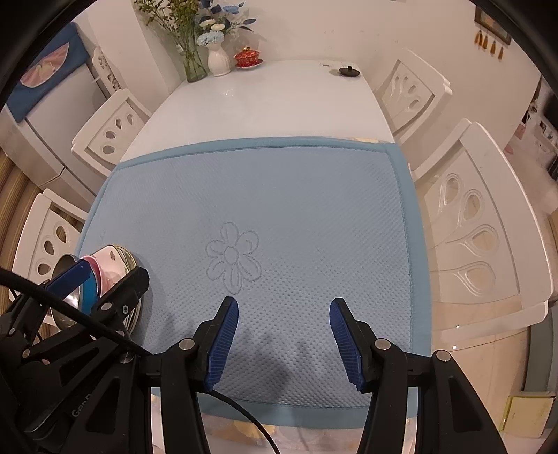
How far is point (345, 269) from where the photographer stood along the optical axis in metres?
0.284

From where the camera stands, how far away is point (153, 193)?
0.384 metres

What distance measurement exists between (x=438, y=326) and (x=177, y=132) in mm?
740

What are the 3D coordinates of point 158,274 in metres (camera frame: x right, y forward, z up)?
(-0.200, 0.311, -0.043)

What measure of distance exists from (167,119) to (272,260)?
0.597 metres

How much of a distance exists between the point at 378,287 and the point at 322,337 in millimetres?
101

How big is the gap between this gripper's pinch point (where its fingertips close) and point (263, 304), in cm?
15.8

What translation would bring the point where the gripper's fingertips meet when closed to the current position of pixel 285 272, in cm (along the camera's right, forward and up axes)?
(0.6, 16.5, 0.2)

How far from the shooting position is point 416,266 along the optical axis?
26.7cm

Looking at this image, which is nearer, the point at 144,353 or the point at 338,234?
the point at 144,353

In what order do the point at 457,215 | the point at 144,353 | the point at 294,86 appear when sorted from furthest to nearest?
the point at 294,86 > the point at 457,215 > the point at 144,353

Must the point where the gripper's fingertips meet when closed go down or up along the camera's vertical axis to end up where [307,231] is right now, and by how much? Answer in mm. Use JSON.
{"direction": "up", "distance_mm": 60}

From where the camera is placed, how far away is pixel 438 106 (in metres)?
0.341

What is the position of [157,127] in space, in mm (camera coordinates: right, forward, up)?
(-393, 524, 382)

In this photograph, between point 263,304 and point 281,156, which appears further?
point 281,156

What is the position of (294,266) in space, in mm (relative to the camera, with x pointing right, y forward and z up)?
(19, 296, -26)

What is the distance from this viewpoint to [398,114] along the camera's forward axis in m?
0.518

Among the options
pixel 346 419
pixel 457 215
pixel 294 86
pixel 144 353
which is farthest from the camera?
pixel 294 86

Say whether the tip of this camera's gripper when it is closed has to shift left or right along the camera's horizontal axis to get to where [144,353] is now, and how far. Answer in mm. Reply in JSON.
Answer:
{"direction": "left", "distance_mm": 59}

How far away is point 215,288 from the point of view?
29.6 cm

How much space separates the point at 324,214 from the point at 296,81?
0.543 metres

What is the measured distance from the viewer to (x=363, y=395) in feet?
0.697

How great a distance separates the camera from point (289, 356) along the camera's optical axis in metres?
0.248

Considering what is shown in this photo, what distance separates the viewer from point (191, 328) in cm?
27.4

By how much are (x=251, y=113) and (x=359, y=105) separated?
29.2 cm

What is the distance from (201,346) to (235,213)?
285 mm

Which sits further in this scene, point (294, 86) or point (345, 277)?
point (294, 86)
